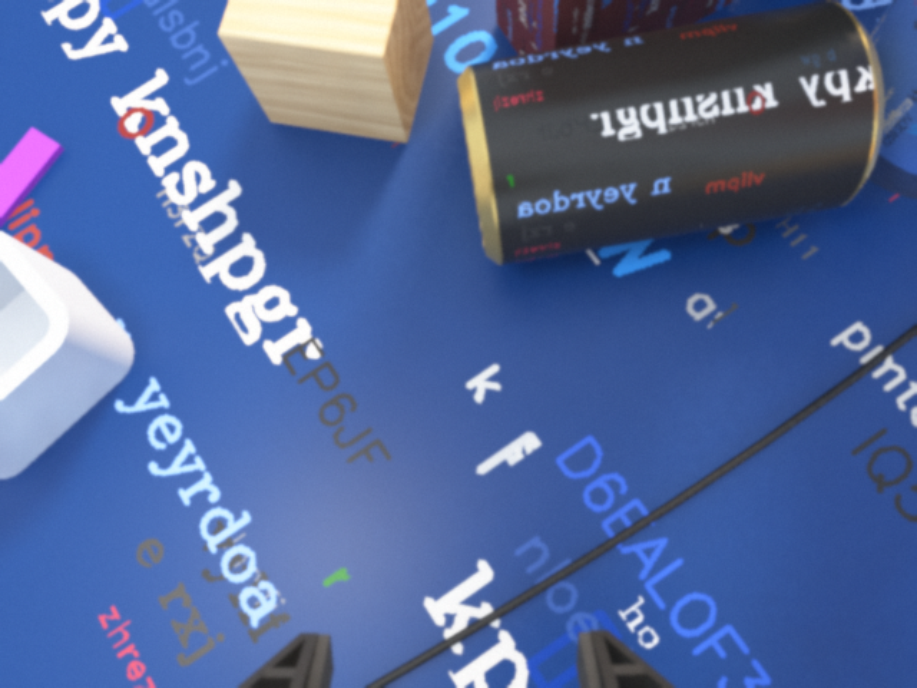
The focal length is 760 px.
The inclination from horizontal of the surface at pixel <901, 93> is 90 deg.
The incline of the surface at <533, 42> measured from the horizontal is 90 deg.
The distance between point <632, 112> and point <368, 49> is 8.7 cm.
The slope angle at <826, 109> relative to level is 27 deg.
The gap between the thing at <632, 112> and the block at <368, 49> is 2.3 cm.
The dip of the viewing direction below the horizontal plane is 75 deg.
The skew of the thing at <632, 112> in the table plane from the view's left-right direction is 8 deg.
